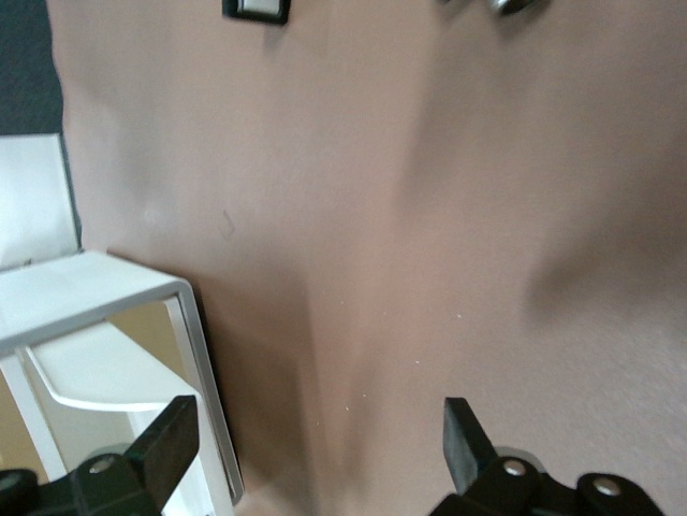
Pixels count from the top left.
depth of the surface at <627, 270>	141 mm.
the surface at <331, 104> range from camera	223 mm.
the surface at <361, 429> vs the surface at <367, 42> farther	The surface at <361, 429>.
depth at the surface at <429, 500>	248 mm.
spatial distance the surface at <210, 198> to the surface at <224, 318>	116 mm.
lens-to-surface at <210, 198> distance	355 mm.
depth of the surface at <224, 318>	396 mm.
